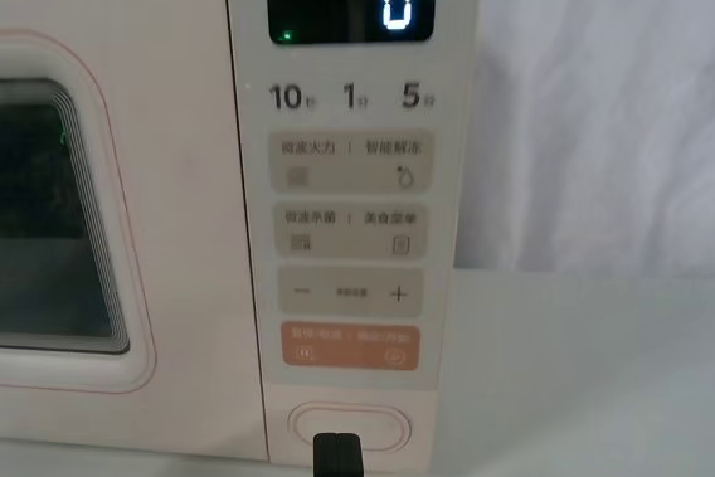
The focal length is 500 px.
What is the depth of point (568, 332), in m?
0.37
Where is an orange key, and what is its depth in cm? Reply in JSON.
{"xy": [350, 345], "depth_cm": 21.1}
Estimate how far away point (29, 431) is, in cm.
26.6
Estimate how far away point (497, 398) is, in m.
0.31
